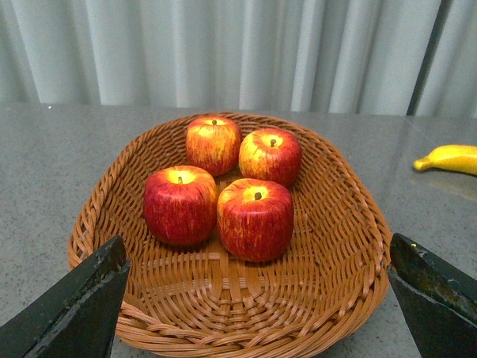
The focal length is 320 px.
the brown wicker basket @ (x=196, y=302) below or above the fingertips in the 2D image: below
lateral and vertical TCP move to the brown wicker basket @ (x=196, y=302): 3.0 cm left, then 13.8 cm down
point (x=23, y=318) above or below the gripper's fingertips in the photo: below
